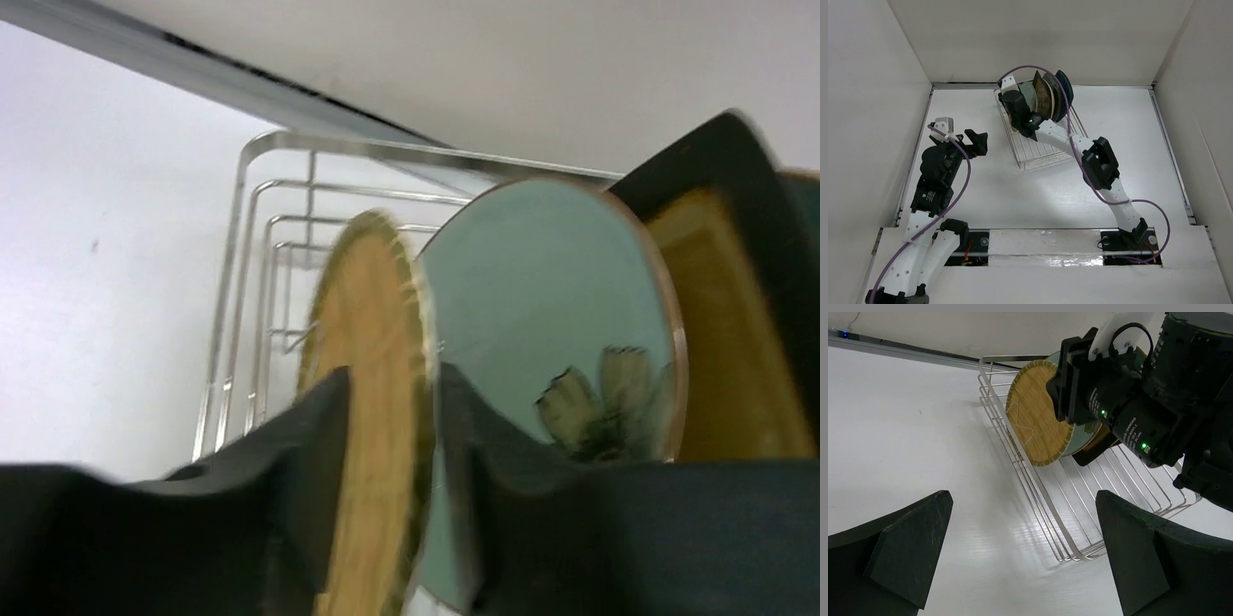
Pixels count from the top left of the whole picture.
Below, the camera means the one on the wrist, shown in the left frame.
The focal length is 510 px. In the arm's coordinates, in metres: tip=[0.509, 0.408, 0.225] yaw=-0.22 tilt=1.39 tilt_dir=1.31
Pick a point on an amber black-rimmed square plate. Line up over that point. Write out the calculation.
Amber black-rimmed square plate: pixel (724, 334)
Where the gripper would land: (394, 377)
Error right in the picture ≈ 0.122 m
Error up in the picture ≈ 0.025 m
Picture right, in the arm's axes = (cos(yaw), sin(yaw)) = (cos(-0.22), sin(-0.22)) = (0.976, -0.218)
Picture up, in the arm's axes = (-sin(yaw), cos(yaw)) = (0.218, 0.976)
Move = error right × picture right + error up × picture up = 0.122 × (0.976, -0.218) + 0.025 × (0.218, 0.976) = (0.125, -0.002) m
New position = tip + move = (0.509, 0.408) + (0.125, -0.002) = (0.634, 0.406) m
Length of the move = √(0.125² + (-0.002)²) = 0.125 m
Already lined up (within 0.02 m)? 0.125 ≥ 0.02, so no
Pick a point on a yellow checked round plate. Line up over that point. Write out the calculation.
Yellow checked round plate: pixel (373, 320)
Where the gripper would land: (394, 377)
Error right in the picture ≈ -0.004 m
Error up in the picture ≈ 0.031 m
Picture right, in the arm's axes = (cos(yaw), sin(yaw)) = (cos(-0.22), sin(-0.22)) = (0.976, -0.218)
Picture up, in the arm's axes = (-sin(yaw), cos(yaw)) = (0.218, 0.976)
Move = error right × picture right + error up × picture up = -0.004 × (0.976, -0.218) + 0.031 × (0.218, 0.976) = (0.003, 0.031) m
New position = tip + move = (0.509, 0.408) + (0.003, 0.031) = (0.512, 0.439) m
Length of the move = √(0.003² + 0.031²) = 0.031 m
Already lined up (within 0.02 m)? 0.031 ≥ 0.02, so no
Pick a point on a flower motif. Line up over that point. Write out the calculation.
Flower motif: pixel (625, 381)
Where the gripper would land: (394, 377)
Error right in the picture ≈ 0.080 m
Error up in the picture ≈ 0.007 m
Picture right, in the arm's axes = (cos(yaw), sin(yaw)) = (cos(-0.22), sin(-0.22)) = (0.976, -0.218)
Picture up, in the arm's axes = (-sin(yaw), cos(yaw)) = (0.218, 0.976)
Move = error right × picture right + error up × picture up = 0.080 × (0.976, -0.218) + 0.007 × (0.218, 0.976) = (0.080, -0.011) m
New position = tip + move = (0.509, 0.408) + (0.080, -0.011) = (0.589, 0.397) m
Length of the move = √(0.080² + (-0.011)²) = 0.081 m
Already lined up (within 0.02 m)? 0.081 ≥ 0.02, so no
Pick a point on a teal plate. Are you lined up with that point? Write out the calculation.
Teal plate: pixel (800, 218)
Where the gripper would land: (394, 377)
Error right in the picture ≈ 0.127 m
Error up in the picture ≈ 0.049 m
Picture right, in the arm's axes = (cos(yaw), sin(yaw)) = (cos(-0.22), sin(-0.22)) = (0.976, -0.218)
Picture up, in the arm's axes = (-sin(yaw), cos(yaw)) = (0.218, 0.976)
Move = error right × picture right + error up × picture up = 0.127 × (0.976, -0.218) + 0.049 × (0.218, 0.976) = (0.135, 0.020) m
New position = tip + move = (0.509, 0.408) + (0.135, 0.020) = (0.644, 0.428) m
Length of the move = √(0.135² + 0.020²) = 0.136 m
Lined up (within 0.02 m)? 0.136 ≥ 0.02, so no
